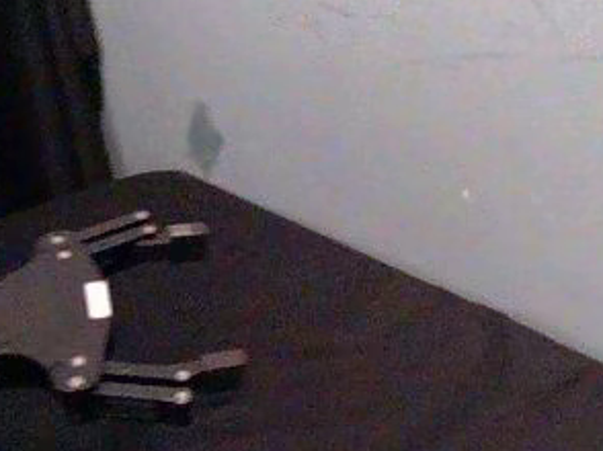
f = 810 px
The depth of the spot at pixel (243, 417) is 0.466 m.
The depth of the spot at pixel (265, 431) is 0.452 m.
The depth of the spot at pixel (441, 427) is 0.441 m.
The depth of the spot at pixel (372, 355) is 0.511 m.
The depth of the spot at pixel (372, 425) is 0.448 m.
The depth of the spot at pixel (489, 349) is 0.504 m.
